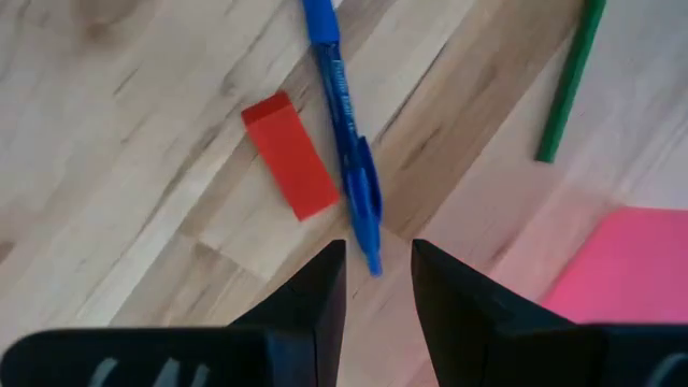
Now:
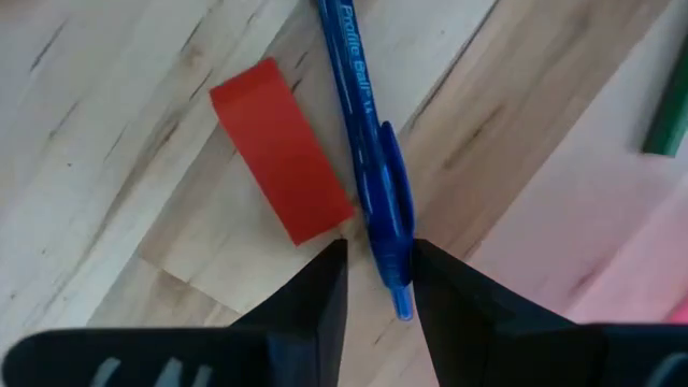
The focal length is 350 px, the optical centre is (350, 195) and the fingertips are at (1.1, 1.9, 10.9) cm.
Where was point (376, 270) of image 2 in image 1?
[356, 241]
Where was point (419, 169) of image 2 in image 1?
[385, 168]
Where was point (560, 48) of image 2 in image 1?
[476, 92]
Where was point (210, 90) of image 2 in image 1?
[241, 112]
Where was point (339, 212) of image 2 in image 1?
[330, 197]
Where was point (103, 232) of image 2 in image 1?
[156, 213]
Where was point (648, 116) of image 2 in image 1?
[537, 138]
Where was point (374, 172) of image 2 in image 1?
[355, 173]
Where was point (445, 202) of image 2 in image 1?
[403, 192]
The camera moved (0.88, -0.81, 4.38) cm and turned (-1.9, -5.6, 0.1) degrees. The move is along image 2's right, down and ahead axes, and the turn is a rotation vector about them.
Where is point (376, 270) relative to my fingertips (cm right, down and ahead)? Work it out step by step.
Match in image 1: (356, 241)
Lens distortion: small
Corrected for the turn = (356, 241) rotated by (1.9, 5.6, -0.1) degrees = (390, 229)
Parallax in y = 229 - 270 = -41 px
Pixels from centre = 229 - 195 = 34 px
Depth = (focal length * move down - pixels from centre * move ahead) / parallax = (350 * (-0.81) - 34 * 4.38) / (-41) = (-283.5 - 148.92) / (-41) = -432.42 / (-41) = 10.5 cm
Right of the camera = (x - centre x) * depth / focal length = (376 - 350) * 10.5 / 350 = 0.8 cm
Down from the camera = (y - centre y) * depth / focal length = (270 - 195) * 10.5 / 350 = 2.2 cm
Offset = (right, down, depth) - fingertips = (0.8, 2.2, 10.5) - (1.1, 1.9, 10.9) = (-0.3, 0.3, -0.4) cm
Between the fingers? yes
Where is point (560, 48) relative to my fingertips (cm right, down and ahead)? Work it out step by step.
Match in image 1: (476, 92)
Lens distortion: small
Corrected for the turn = (476, 92) rotated by (1.9, 5.6, -0.1) degrees = (518, 74)
Parallax in x = 518 - 560 = -42 px
Pixels from centre = 518 - 350 = 168 px
Depth = (focal length * move right - pixels from centre * move ahead) / parallax = (350 * 0.88 - 168 * 4.38) / (-42) = (308 - 735.84) / (-42) = -427.84 / (-42) = 10.2 cm
Right of the camera = (x - centre x) * depth / focal length = (560 - 350) * 10.2 / 350 = 6.1 cm
Down from the camera = (y - centre y) * depth / focal length = (48 - 195) * 10.2 / 350 = -4.3 cm
Offset = (right, down, depth) - fingertips = (6.1, -4.3, 10.2) - (1.1, 1.9, 10.9) = (5.0, -6.2, -0.7) cm
Between the fingers? no
